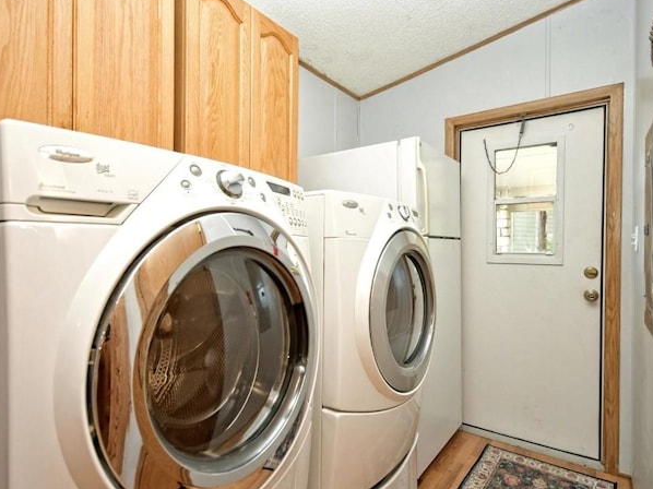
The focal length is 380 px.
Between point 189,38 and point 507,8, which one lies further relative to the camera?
point 507,8

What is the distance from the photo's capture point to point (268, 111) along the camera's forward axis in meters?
1.36

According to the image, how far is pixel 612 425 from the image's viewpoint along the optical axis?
1950 mm

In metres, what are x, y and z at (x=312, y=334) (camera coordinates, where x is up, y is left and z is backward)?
(-0.22, 0.03, -0.93)

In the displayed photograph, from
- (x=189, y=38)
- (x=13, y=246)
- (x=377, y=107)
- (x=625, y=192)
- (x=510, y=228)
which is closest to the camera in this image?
(x=13, y=246)

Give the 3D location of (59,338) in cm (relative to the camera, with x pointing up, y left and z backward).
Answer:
(-14, 39, -54)

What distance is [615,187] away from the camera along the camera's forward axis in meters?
1.94

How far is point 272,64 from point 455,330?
1711 mm

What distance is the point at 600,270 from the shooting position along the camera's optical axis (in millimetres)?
2031

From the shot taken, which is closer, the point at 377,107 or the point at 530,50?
the point at 530,50

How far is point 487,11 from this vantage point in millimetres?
2003

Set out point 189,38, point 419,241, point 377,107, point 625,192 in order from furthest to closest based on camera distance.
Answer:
point 377,107 → point 625,192 → point 419,241 → point 189,38

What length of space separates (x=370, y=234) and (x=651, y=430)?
3.62ft

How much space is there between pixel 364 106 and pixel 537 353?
2.01 m

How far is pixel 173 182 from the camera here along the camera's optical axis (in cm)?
68

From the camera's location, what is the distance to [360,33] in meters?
2.05

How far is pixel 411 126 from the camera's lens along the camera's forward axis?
259 cm

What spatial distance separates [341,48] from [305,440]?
2041mm

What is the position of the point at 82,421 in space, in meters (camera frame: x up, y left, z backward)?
(-0.25, 0.35, -0.54)

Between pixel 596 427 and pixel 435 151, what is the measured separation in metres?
1.71

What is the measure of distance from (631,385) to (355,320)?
168 cm

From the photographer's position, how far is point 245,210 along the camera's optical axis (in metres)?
0.79

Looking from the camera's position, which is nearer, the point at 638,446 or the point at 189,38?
the point at 189,38
